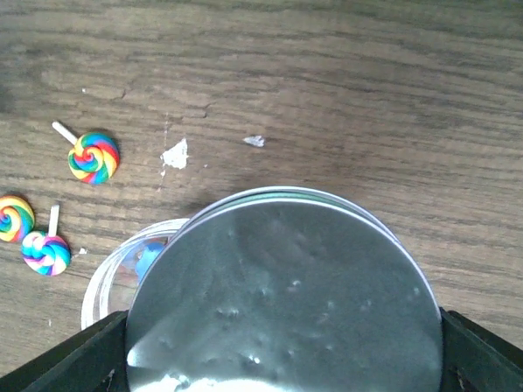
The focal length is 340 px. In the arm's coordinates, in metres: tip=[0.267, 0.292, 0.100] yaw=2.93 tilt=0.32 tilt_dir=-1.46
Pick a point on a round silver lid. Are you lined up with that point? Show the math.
Round silver lid: at (282, 308)
Going straight down, the gripper lands at: (283, 333)
Error right in the picture ≈ 0.001 m
Error up in the picture ≈ 0.014 m
Picture right, in the arm's axes = (cos(yaw), sin(yaw)) = (cos(2.93), sin(2.93)) = (-0.978, 0.210)
Picture up, in the arm's axes = (-sin(yaw), cos(yaw)) = (-0.210, -0.978)
Move = error right × picture right + error up × picture up = 0.001 × (-0.978, 0.210) + 0.014 × (-0.210, -0.978) = (-0.004, -0.013) m
Goal = tip + move = (0.267, 0.292) + (-0.004, -0.013) = (0.263, 0.279) m
Distance to move = √((-0.004)² + (-0.013)²) = 0.014 m
Lined up (within 0.02 m)? 0.014 < 0.02, so yes
